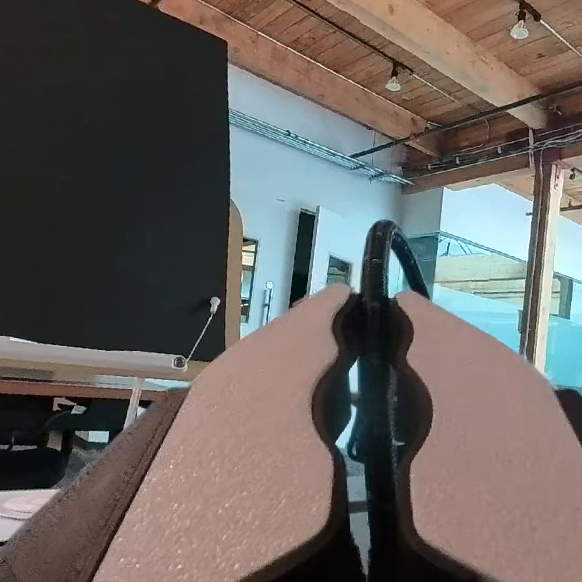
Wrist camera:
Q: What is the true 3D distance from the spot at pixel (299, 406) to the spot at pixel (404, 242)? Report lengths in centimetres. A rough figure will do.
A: 8cm.
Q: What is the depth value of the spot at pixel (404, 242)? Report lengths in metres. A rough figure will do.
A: 0.16m.
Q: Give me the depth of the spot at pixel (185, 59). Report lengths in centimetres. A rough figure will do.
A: 76cm.
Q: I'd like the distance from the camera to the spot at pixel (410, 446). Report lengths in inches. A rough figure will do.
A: 4in.
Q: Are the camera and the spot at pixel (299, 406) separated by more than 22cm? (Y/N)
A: N.
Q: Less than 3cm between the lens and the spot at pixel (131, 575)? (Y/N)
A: N.
